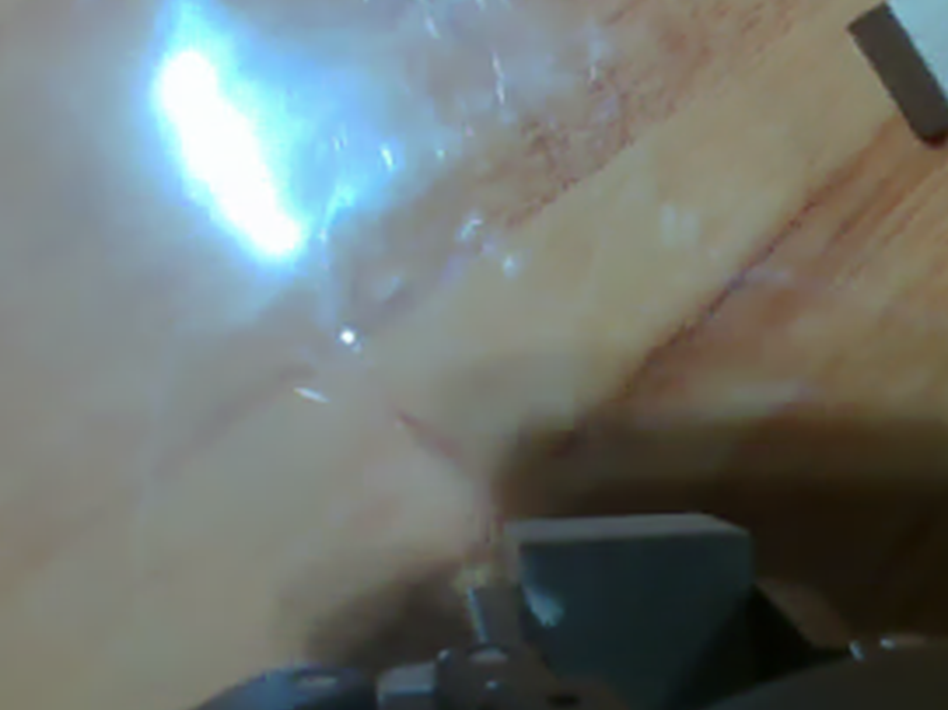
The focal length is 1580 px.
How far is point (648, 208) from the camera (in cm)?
34.0
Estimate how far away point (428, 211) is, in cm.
34.1
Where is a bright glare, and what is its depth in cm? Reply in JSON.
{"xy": [215, 131], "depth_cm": 34.1}
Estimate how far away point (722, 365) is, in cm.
34.1
